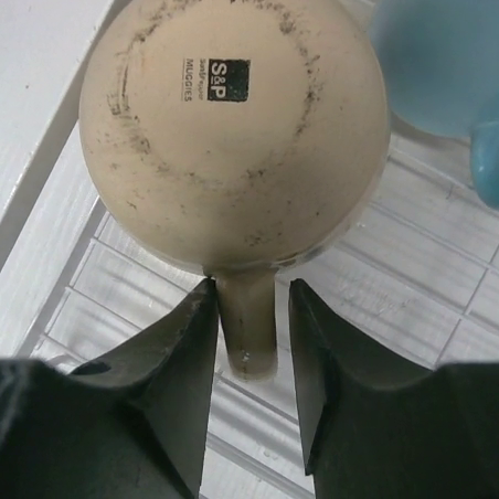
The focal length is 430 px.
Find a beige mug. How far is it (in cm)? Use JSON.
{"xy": [235, 113], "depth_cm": 11.1}
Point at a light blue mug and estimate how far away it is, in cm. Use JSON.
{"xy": [478, 46], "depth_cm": 12.5}
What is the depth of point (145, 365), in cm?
7.6
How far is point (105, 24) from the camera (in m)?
0.25
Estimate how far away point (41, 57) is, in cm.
25.1
